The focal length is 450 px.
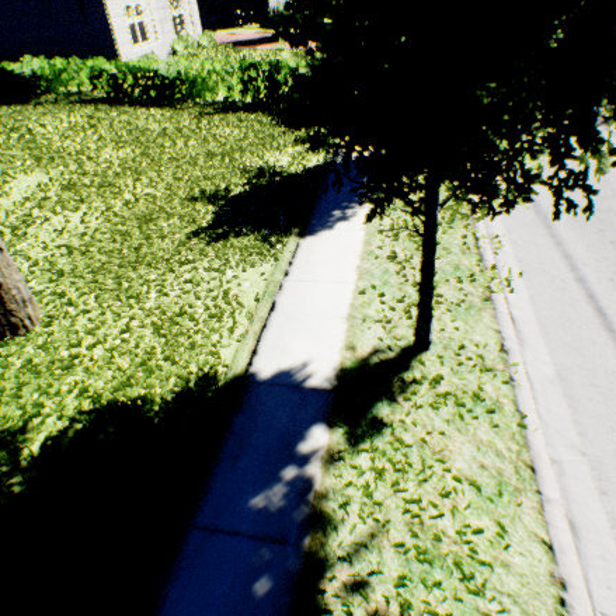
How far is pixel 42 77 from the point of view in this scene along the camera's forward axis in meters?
17.1

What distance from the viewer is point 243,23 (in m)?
39.8

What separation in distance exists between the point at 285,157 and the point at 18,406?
30.4 feet

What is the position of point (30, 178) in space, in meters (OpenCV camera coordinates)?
(-6.93, -3.23, 10.50)

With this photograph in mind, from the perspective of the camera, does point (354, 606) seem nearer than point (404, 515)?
Yes

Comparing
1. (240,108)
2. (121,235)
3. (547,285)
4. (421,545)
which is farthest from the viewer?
(240,108)

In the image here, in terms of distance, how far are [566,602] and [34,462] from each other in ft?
16.3

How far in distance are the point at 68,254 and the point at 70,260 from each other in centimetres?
13

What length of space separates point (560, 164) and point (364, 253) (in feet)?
15.9

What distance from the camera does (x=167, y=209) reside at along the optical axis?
31.0 feet

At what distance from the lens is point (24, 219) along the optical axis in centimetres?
883

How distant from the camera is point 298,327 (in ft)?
20.9

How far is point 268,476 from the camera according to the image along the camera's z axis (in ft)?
15.0

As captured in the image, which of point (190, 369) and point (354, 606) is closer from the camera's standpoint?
point (354, 606)

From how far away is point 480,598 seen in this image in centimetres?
367

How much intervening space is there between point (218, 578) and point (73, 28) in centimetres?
2412

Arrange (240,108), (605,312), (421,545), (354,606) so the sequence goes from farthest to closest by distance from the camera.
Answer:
(240,108), (605,312), (421,545), (354,606)

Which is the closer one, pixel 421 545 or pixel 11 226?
pixel 421 545

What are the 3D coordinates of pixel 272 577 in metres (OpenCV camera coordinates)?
(-0.30, 2.18, 3.86)

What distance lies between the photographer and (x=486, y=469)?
14.8 feet

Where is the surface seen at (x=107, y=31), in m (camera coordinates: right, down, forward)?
(-9.31, -12.84, 19.22)

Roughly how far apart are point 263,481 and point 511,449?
2.44 m

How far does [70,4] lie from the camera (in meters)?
18.8
